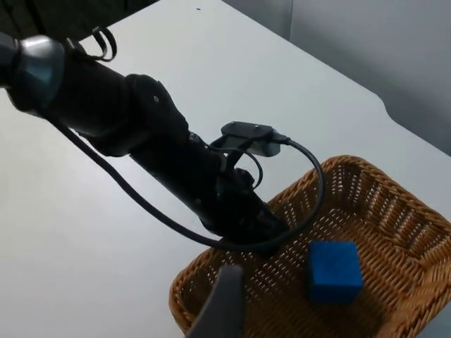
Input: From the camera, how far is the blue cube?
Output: Approx. 0.467 m
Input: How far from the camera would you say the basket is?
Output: Approx. 0.538 m
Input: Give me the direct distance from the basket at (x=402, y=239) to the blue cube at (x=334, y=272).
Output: Approx. 0.127 m
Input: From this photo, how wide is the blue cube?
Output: Approx. 0.057 m
